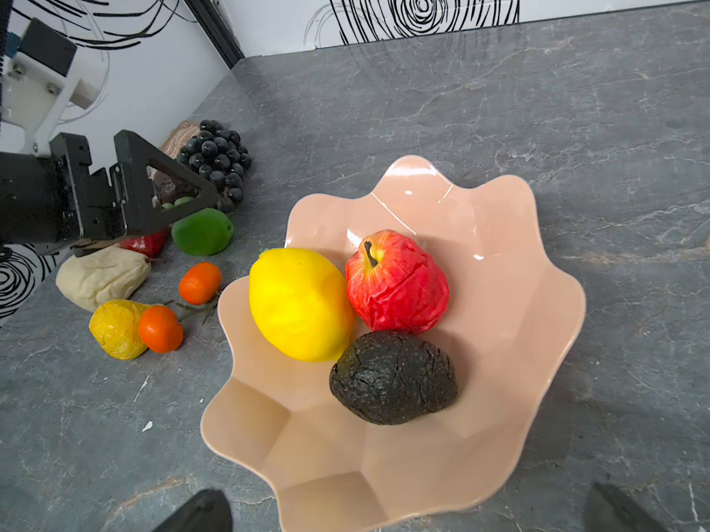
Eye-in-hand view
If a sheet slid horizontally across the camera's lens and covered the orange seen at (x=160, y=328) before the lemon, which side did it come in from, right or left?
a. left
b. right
a
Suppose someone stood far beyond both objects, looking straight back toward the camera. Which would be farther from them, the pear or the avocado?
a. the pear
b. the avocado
b
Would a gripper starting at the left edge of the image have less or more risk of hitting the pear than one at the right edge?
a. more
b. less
a
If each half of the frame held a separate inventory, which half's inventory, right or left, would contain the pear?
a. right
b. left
b
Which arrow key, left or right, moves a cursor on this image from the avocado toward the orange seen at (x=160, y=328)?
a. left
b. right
a
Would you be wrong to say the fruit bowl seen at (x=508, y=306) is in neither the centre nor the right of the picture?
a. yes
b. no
a
